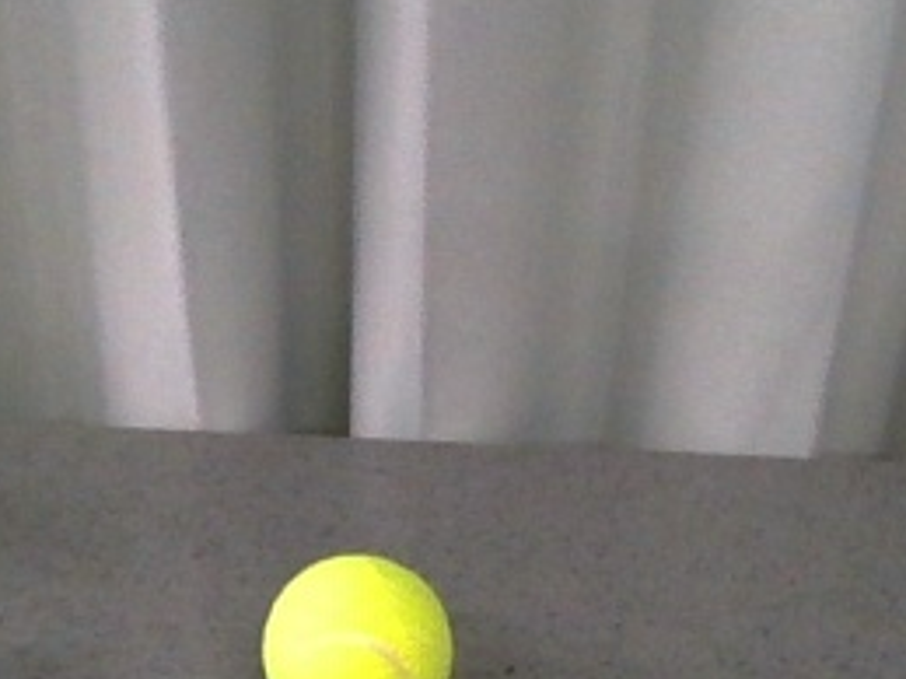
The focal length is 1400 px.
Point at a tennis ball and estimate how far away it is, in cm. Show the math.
Pixel: (355, 628)
Edges: (264, 649), (453, 649)
Size in pixels = 453 - 264 = 189 px
Physical size ≈ 6.7 cm
Distance = focal length × physical size / size in pixels = 1400 × 6.7 / 189 = 49.6 cm
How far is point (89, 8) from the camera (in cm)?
61.0
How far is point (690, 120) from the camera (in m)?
0.64
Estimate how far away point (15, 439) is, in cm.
70.5
